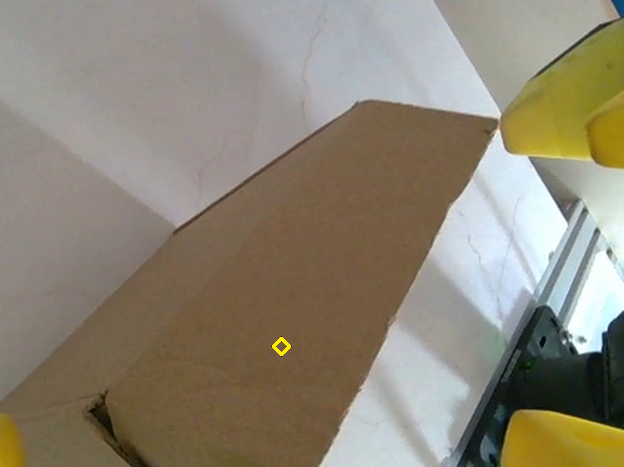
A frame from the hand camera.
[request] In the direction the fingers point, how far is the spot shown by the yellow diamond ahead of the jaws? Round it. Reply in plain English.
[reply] Around 3 cm to go.
